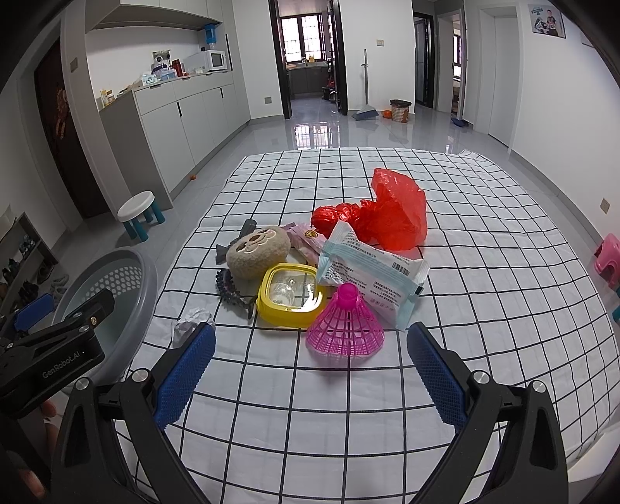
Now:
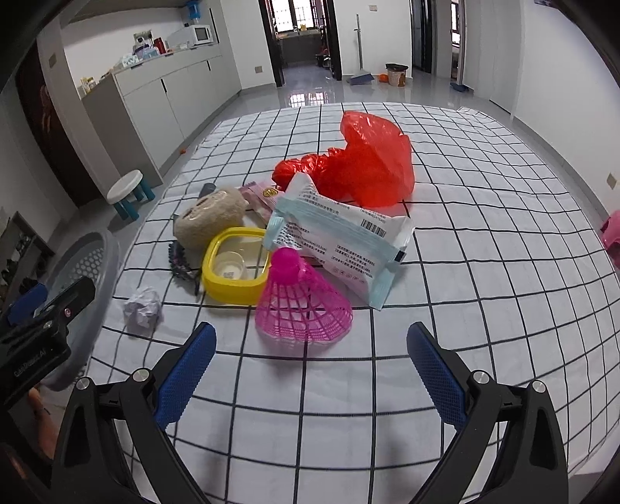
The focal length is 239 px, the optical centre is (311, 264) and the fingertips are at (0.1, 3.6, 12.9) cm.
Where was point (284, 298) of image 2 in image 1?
[331, 322]
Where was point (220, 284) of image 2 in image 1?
[277, 309]
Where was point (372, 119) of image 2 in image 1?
[398, 178]
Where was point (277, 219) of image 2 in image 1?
[324, 259]
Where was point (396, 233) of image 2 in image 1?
[416, 272]
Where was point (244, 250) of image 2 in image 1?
[293, 282]
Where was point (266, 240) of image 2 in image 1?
[317, 275]
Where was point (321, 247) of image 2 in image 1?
[362, 283]
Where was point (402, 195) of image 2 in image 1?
[418, 241]
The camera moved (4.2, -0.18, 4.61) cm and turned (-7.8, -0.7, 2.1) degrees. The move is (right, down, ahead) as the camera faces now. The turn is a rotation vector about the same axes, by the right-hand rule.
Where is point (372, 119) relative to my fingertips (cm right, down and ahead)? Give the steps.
Match in image 1: (398, 178)
Lens distortion: noticeable, but triangulation still works here
Corrected for the turn = (398, 178) rotated by (7.8, 0.7, -2.1) degrees = (403, 135)
Shift in x = 403 - 372 = 31 px
Pixels from centre = 403 - 311 = 92 px
Depth = (focal length × move right - pixels from centre × move ahead) / shift = (239 × 4.2 - 92 × 4.61) / 31 = (1003.8 - 424.12) / 31 = 579.68 / 31 = 18.7 cm
Right of the camera ≈ 5.6 cm
Down from the camera ≈ -13.4 cm
Offset = (right, down, depth) - fingertips = (5.6, -13.4, 18.7) - (0.1, 3.6, 12.9) = (5.5, -17.0, 5.8) cm
Between the fingers? no
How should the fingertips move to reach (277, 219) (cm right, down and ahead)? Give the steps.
Match in image 1: (324, 259)
Lens distortion: small
Corrected for the turn = (324, 259) rotated by (7.8, 0.7, -2.1) degrees = (326, 226)
Shift in x = 326 - 277 = 49 px
Pixels from centre = 326 - 311 = 15 px
Depth = (focal length × move right - pixels from centre × move ahead) / shift = (239 × 4.2 - 15 × 4.61) / 49 = (1003.8 - 69.15) / 49 = 934.65 / 49 = 19.1 cm
Right of the camera = (x - centre x) × depth / focal length = (277 - 311) × 19.1 / 239 = -2.7 cm
Down from the camera = (y - centre y) × depth / focal length = (219 - 264) × 19.1 / 239 = -3.6 cm
Offset = (right, down, depth) - fingertips = (-2.7, -3.6, 19.1) - (0.1, 3.6, 12.9) = (-2.8, -7.2, 6.2) cm
Between the fingers? no
